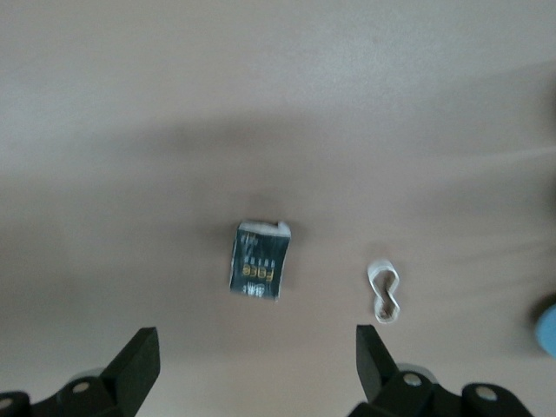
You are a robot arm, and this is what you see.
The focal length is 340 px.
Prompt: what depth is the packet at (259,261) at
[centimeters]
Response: 35.5

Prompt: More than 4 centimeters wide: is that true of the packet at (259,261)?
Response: Yes

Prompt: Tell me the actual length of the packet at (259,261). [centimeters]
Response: 8.1

